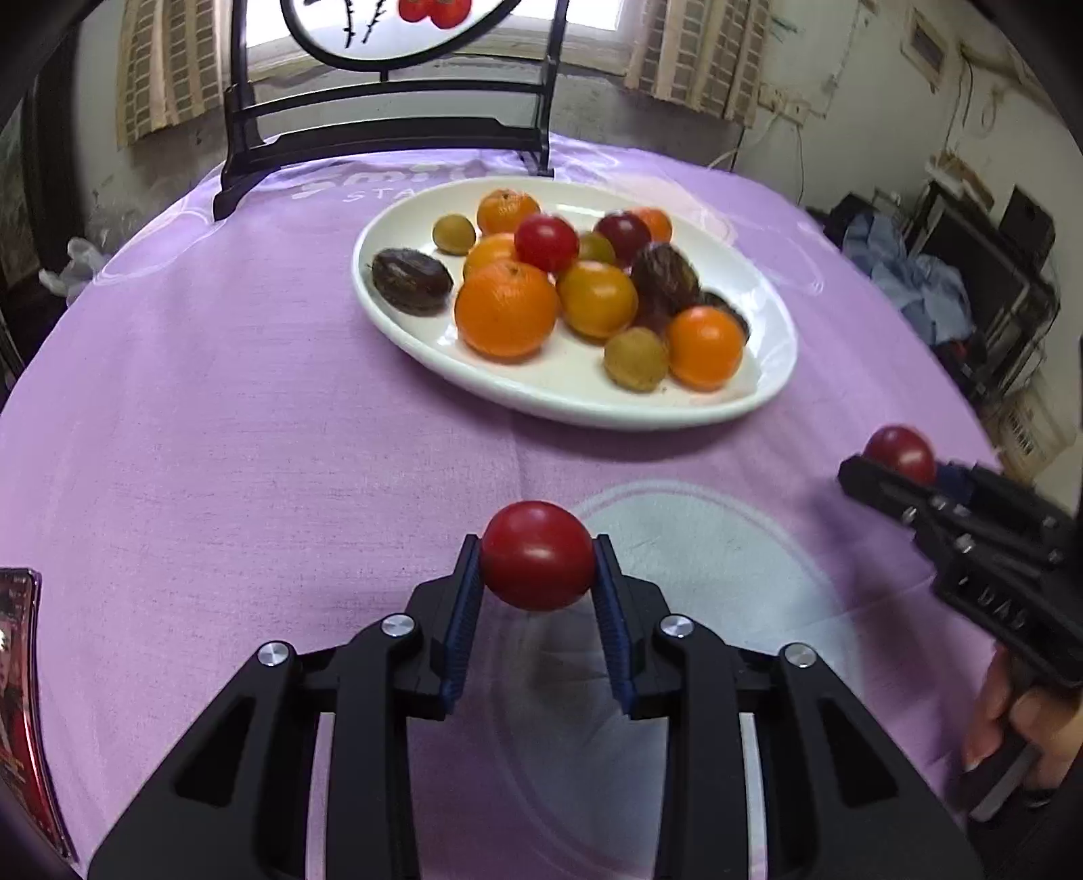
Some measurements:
Measured across, the small glossy red cherry tomato comes to 3.0 cm.
The distance between the lens and the purple tablecloth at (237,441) is 14.8 cm.
